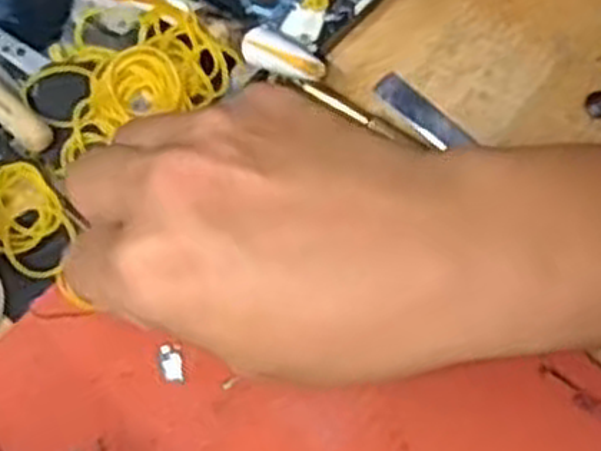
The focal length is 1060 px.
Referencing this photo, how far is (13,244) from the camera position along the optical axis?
0.385 m

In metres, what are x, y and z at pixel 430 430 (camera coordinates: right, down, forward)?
(0.042, 0.065, 0.357)

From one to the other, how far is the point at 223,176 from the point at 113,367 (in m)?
0.103

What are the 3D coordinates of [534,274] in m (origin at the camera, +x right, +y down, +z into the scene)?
(0.062, 0.012, 0.286)

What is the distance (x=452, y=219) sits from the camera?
288mm

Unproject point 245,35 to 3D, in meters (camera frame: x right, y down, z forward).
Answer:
(-0.020, -0.070, 0.383)

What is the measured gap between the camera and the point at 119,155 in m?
0.315

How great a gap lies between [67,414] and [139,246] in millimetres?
101

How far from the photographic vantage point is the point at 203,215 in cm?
29.0

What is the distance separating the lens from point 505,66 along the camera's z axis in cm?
39.9

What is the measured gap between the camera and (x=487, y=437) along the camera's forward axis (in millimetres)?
355

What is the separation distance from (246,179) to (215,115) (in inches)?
1.00

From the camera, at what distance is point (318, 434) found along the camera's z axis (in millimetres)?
358

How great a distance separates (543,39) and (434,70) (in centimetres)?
4.3

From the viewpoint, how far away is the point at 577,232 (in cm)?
28.6

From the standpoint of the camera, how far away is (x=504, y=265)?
286mm
